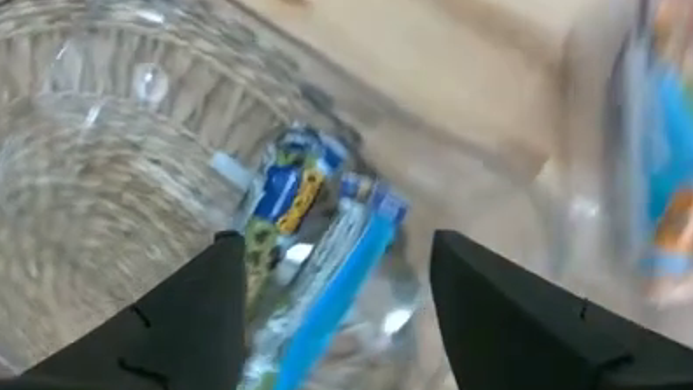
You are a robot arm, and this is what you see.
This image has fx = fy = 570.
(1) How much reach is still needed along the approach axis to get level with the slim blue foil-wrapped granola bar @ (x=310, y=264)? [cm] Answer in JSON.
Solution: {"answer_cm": 13.4}
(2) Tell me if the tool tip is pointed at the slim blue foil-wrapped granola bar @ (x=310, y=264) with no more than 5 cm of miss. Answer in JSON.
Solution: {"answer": false}
